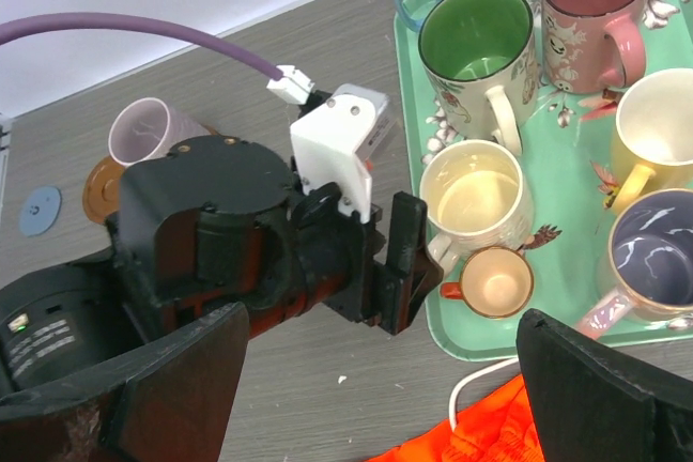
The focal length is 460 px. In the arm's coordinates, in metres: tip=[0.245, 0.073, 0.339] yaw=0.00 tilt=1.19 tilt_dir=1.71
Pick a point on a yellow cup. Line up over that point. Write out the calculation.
Yellow cup: at (676, 118)
Where the gripper would land: (499, 371)
Offset right in the picture ≈ 0.167 m
Offset up in the picture ≈ 0.197 m
Picture right, in the arm's axes = (cos(yaw), sin(yaw)) = (cos(0.00), sin(0.00)) = (1.000, 0.000)
Picture up, in the arm's axes = (-sin(yaw), cos(yaw)) = (0.000, 1.000)
Move = offset right * picture right + offset up * picture up = 0.167 * (1.000, 0.000) + 0.197 * (0.000, 1.000) = (0.167, 0.197) m
Target = tip + move = (0.245, 0.073) + (0.167, 0.197) = (0.412, 0.270) m
Length of the move = sqrt(0.167^2 + 0.197^2) = 0.258 m
Lined up already (within 0.02 m)? 0.258 >= 0.02, so no
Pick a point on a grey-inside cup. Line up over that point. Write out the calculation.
Grey-inside cup: at (679, 240)
Where the gripper would land: (499, 371)
Offset right in the picture ≈ 0.161 m
Offset up in the picture ≈ 0.102 m
Picture right, in the arm's axes = (cos(yaw), sin(yaw)) = (cos(0.00), sin(0.00)) = (1.000, 0.000)
Picture up, in the arm's axes = (-sin(yaw), cos(yaw)) = (0.000, 1.000)
Move = offset right * picture right + offset up * picture up = 0.161 * (1.000, 0.000) + 0.102 * (0.000, 1.000) = (0.161, 0.102) m
Target = tip + move = (0.245, 0.073) + (0.161, 0.102) = (0.406, 0.175) m
Length of the move = sqrt(0.161^2 + 0.102^2) = 0.191 m
Lined up already (within 0.02 m)? 0.191 >= 0.02, so no
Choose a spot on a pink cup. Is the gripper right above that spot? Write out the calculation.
Pink cup: at (594, 52)
Where the gripper would land: (499, 371)
Offset right in the picture ≈ 0.112 m
Offset up in the picture ≈ 0.269 m
Picture right, in the arm's axes = (cos(yaw), sin(yaw)) = (cos(0.00), sin(0.00)) = (1.000, 0.000)
Picture up, in the arm's axes = (-sin(yaw), cos(yaw)) = (0.000, 1.000)
Move = offset right * picture right + offset up * picture up = 0.112 * (1.000, 0.000) + 0.269 * (0.000, 1.000) = (0.112, 0.269) m
Target = tip + move = (0.245, 0.073) + (0.112, 0.269) = (0.357, 0.342) m
Length of the move = sqrt(0.112^2 + 0.269^2) = 0.291 m
Lined up (within 0.02 m)? 0.291 >= 0.02, so no
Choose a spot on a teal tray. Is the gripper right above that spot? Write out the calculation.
Teal tray: at (566, 133)
Where the gripper would land: (499, 371)
Offset right in the picture ≈ 0.086 m
Offset up in the picture ≈ 0.236 m
Picture right, in the arm's axes = (cos(yaw), sin(yaw)) = (cos(0.00), sin(0.00)) = (1.000, 0.000)
Picture up, in the arm's axes = (-sin(yaw), cos(yaw)) = (0.000, 1.000)
Move = offset right * picture right + offset up * picture up = 0.086 * (1.000, 0.000) + 0.236 * (0.000, 1.000) = (0.086, 0.236) m
Target = tip + move = (0.245, 0.073) + (0.086, 0.236) = (0.331, 0.309) m
Length of the move = sqrt(0.086^2 + 0.236^2) = 0.251 m
Lined up (within 0.02 m)? 0.251 >= 0.02, so no
